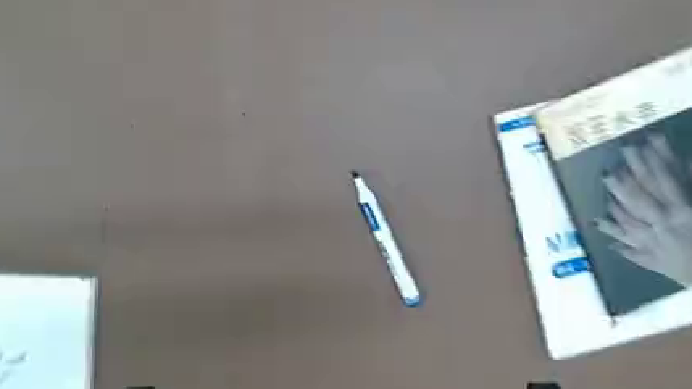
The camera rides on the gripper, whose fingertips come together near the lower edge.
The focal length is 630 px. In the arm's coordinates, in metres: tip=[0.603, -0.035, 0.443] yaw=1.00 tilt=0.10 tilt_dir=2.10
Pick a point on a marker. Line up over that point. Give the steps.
Marker: at (368, 202)
Going straight down, the gripper lands at: (354, 215)
Error right in the image: about 0.014 m
Error up in the image: about 0.012 m
Image right, in the arm's axes = (cos(yaw), sin(yaw)) = (cos(1.00), sin(1.00)) = (0.540, 0.841)
Image up, in the arm's axes = (-sin(yaw), cos(yaw)) = (-0.841, 0.540)
Move = error right * image right + error up * image up = 0.014 * (0.540, 0.841) + 0.012 * (-0.841, 0.540) = (-0.003, 0.018) m
New position = tip + move = (0.603, -0.035) + (-0.003, 0.018) = (0.600, -0.017) m
Length of the move = sqrt((-0.003)^2 + 0.018^2) = 0.018 m
Already lined up (within 0.02 m)? 0.018 < 0.02, so yes
